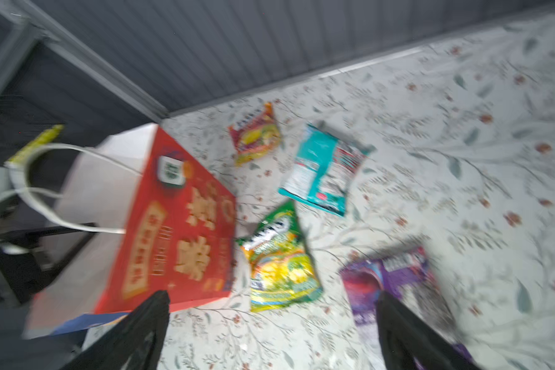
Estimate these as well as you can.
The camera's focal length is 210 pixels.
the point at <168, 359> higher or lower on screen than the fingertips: lower
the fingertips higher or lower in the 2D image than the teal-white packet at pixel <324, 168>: lower
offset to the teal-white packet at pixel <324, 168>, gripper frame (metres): right by 0.092; down by 0.064; forward by 0.305
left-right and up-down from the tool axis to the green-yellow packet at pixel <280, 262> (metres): right by 0.010; down by 0.196
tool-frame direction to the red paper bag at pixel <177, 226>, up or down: down
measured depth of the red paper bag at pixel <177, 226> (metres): 0.296
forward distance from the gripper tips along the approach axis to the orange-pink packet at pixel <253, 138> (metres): 0.428
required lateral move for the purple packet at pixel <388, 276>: right
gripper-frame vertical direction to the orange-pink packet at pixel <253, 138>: down
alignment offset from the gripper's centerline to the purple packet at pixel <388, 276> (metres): right by 0.156; down by 0.146
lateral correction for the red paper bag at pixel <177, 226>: left
